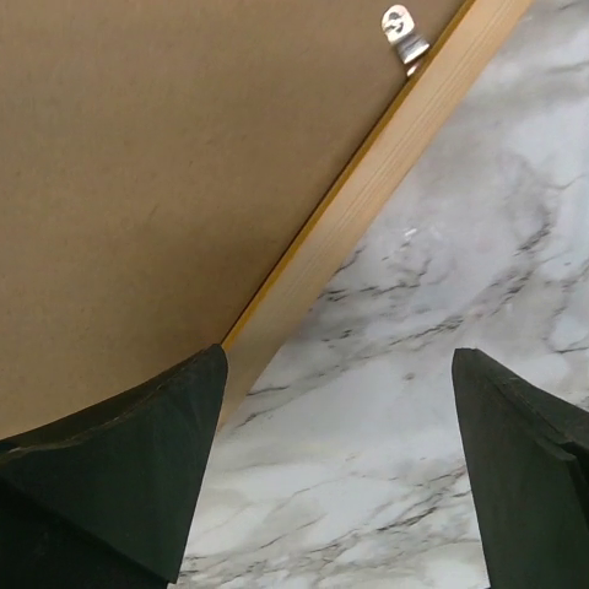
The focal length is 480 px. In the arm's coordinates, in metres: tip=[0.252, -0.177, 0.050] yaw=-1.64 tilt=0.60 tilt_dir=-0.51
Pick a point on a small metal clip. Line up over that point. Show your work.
Small metal clip: at (399, 30)
Where the gripper would land: (319, 319)
Error right in the picture ≈ 0.025 m
Error up in the picture ≈ 0.096 m
Picture right, in the arm's axes = (cos(yaw), sin(yaw)) = (cos(-1.64), sin(-1.64)) = (-0.069, -0.998)
Picture up, in the arm's axes = (-sin(yaw), cos(yaw)) = (0.998, -0.069)
Move = error right × picture right + error up × picture up = 0.025 × (-0.069, -0.998) + 0.096 × (0.998, -0.069) = (0.094, -0.032) m
Goal = tip + move = (0.252, -0.177) + (0.094, -0.032) = (0.346, -0.209) m
Length of the move = √(0.094² + (-0.032)²) = 0.099 m
Already lined up (within 0.02 m)? 0.099 ≥ 0.02, so no
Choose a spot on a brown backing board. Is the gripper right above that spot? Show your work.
Brown backing board: at (156, 141)
Where the gripper would land: (319, 319)
Error right in the picture ≈ -0.048 m
Error up in the picture ≈ 0.065 m
Picture right, in the arm's axes = (cos(yaw), sin(yaw)) = (cos(-1.64), sin(-1.64)) = (-0.069, -0.998)
Picture up, in the arm's axes = (-sin(yaw), cos(yaw)) = (0.998, -0.069)
Move = error right × picture right + error up × picture up = -0.048 × (-0.069, -0.998) + 0.065 × (0.998, -0.069) = (0.068, 0.043) m
Goal = tip + move = (0.252, -0.177) + (0.068, 0.043) = (0.320, -0.134) m
Length of the move = √(0.068² + 0.043²) = 0.080 m
Lined up (within 0.02 m)? 0.080 ≥ 0.02, so no
